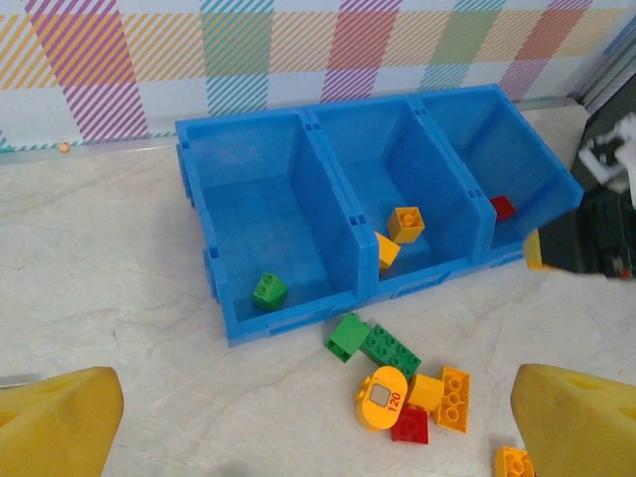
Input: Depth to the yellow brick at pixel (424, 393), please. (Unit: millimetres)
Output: 408 millimetres
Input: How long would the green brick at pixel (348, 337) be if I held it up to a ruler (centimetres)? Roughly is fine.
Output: 5 centimetres
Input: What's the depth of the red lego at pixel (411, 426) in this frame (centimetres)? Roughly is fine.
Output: 40 centimetres
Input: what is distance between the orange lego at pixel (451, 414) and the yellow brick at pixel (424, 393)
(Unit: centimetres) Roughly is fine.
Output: 4 centimetres
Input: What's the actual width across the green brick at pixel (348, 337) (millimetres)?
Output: 32 millimetres
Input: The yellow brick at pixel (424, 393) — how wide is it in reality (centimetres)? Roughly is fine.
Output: 4 centimetres
